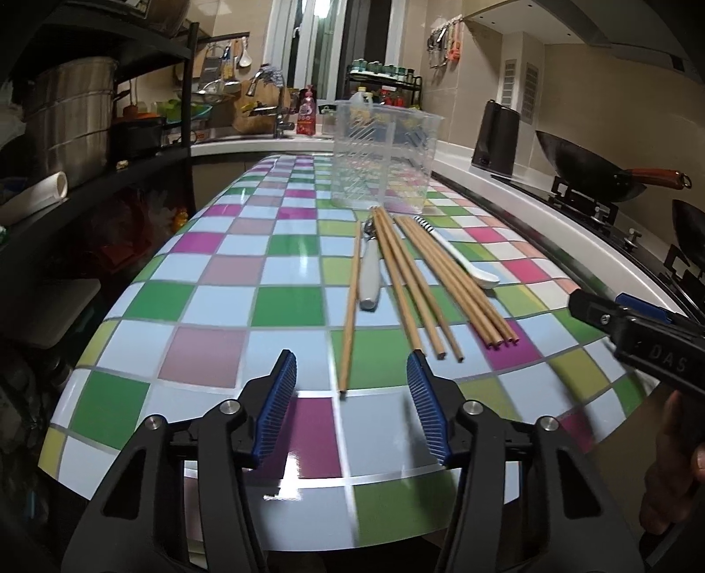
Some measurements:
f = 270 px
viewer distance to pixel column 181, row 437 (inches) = 2.4
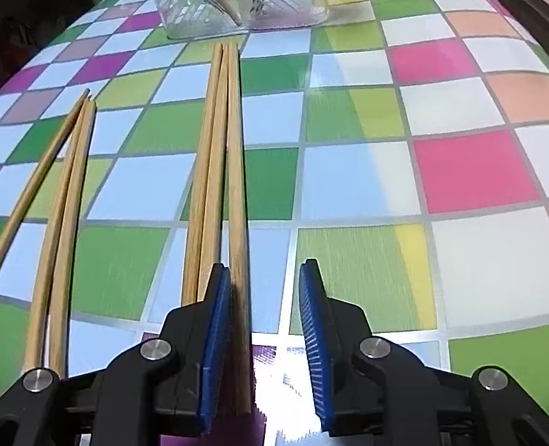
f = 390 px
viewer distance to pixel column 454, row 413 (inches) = 2.7
